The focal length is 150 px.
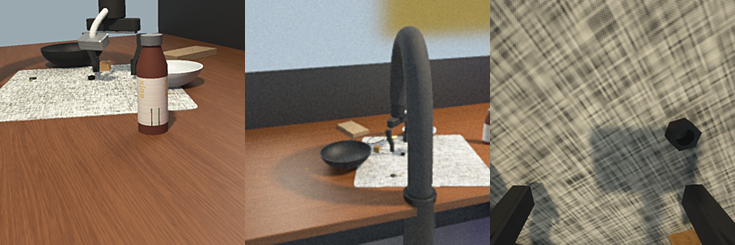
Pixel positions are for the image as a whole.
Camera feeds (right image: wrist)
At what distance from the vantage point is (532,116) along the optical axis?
8.8cm

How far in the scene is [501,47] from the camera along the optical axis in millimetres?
75

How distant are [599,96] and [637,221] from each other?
0.105 m

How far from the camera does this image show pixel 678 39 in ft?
0.248

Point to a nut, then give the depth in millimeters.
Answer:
[686, 140], 92 millimeters

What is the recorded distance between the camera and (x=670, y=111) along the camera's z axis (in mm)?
89

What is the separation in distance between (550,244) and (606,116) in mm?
125

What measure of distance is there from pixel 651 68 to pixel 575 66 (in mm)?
39

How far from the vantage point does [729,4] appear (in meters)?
0.071

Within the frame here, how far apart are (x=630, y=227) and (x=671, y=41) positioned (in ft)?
0.446

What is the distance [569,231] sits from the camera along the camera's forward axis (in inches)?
4.90

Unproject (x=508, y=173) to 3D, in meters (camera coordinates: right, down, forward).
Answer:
(-0.070, 0.034, 0.102)

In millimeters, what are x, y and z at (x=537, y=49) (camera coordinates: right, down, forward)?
(-37, -36, 76)

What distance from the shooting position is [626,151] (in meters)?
0.098

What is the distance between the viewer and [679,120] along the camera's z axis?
0.089 meters
